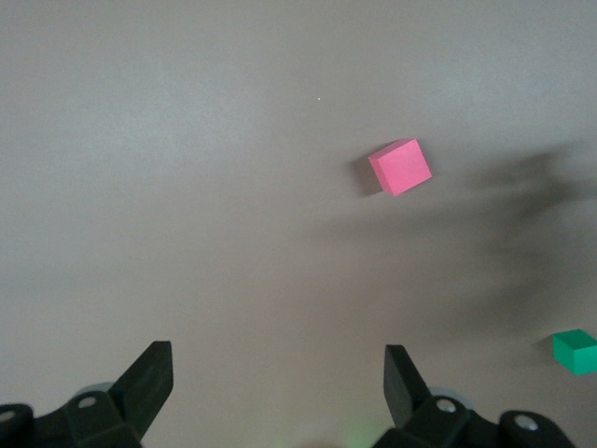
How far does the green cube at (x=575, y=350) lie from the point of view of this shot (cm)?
It's 59.0 cm away.
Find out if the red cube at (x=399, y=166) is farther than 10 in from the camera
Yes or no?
Yes.
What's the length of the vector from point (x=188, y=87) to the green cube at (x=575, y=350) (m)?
Just about 0.740 m.
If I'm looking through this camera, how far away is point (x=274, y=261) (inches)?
Depth: 23.3 in.
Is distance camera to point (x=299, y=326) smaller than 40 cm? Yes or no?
No.
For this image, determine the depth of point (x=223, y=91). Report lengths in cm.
Its depth is about 52.7 cm.
